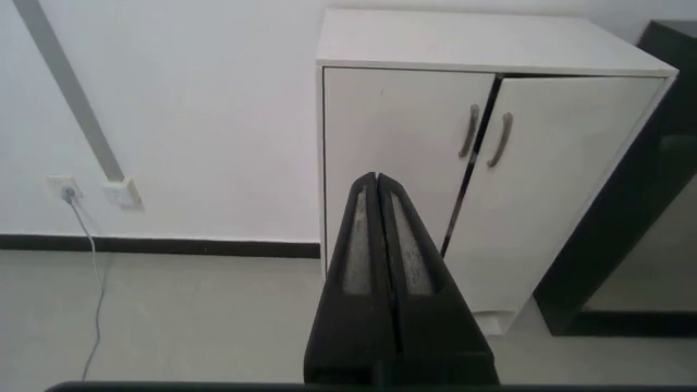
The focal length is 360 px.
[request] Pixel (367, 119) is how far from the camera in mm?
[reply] Roughly 496 mm.
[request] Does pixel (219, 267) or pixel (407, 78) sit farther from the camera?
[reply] Pixel (219, 267).
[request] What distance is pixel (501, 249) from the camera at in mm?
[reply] Roughly 688 mm.
